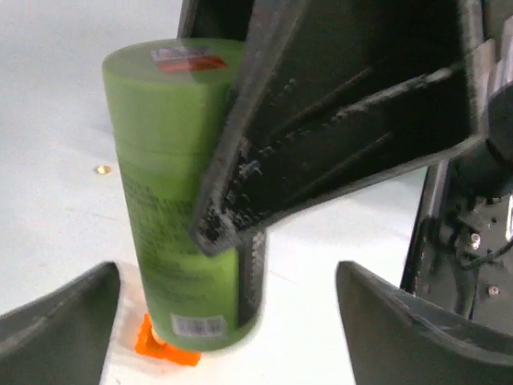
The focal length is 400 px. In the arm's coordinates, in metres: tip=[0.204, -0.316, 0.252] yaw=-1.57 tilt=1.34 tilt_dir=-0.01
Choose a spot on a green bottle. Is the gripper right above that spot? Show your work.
Green bottle: at (177, 184)
Spot straight below the gripper: (230, 272)
Offset right in the picture: about -0.016 m
Offset up in the picture: about 0.007 m
Picture right, in the arm's axes = (cos(yaw), sin(yaw)) = (cos(-1.57), sin(-1.57)) = (0.001, -1.000)
Picture up, in the arm's axes = (-sin(yaw), cos(yaw)) = (1.000, 0.001)
Move = offset right * picture right + offset up * picture up = -0.016 * (0.001, -1.000) + 0.007 * (1.000, 0.001) = (0.007, 0.016) m
Target = tip + move = (0.204, -0.316) + (0.007, 0.016) = (0.211, -0.300) m
Distance to move = sqrt(0.007^2 + 0.016^2) = 0.017 m
Lined up (within 0.02 m)? 0.017 < 0.02, so yes
